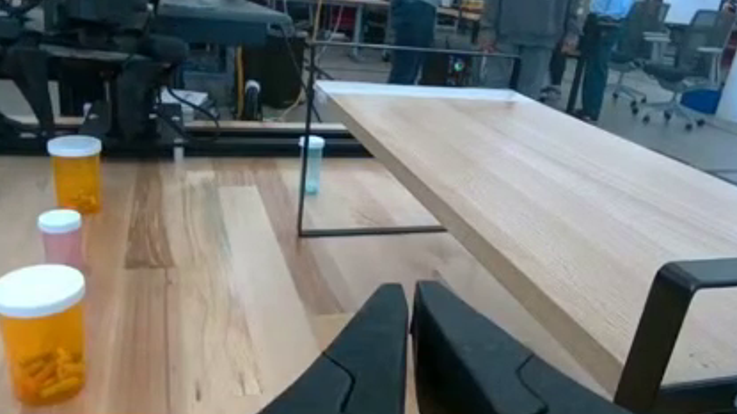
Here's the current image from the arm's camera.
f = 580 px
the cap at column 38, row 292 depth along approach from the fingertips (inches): 6.7
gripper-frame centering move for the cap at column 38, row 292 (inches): left: 6.9, down: 3.5
